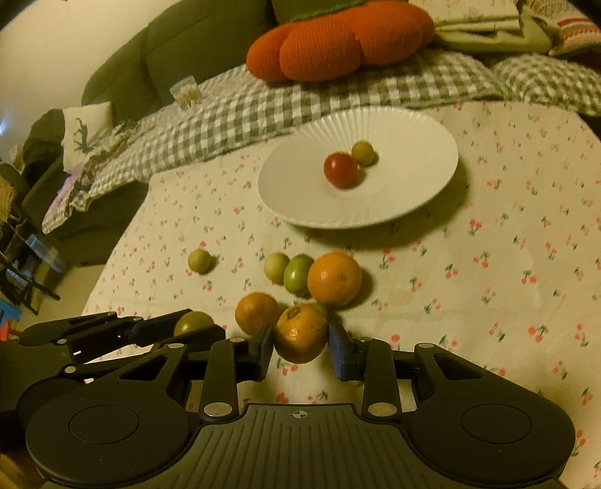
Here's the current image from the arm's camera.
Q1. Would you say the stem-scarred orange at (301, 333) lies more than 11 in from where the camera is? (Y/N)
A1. N

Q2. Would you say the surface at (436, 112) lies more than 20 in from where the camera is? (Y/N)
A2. N

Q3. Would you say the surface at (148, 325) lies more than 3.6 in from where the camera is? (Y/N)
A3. Y

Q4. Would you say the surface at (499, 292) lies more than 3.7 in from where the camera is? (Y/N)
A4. Y

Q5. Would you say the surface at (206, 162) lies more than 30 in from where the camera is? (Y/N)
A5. N

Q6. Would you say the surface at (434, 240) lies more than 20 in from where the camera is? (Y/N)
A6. N

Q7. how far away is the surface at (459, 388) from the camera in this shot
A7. approximately 2.3 in

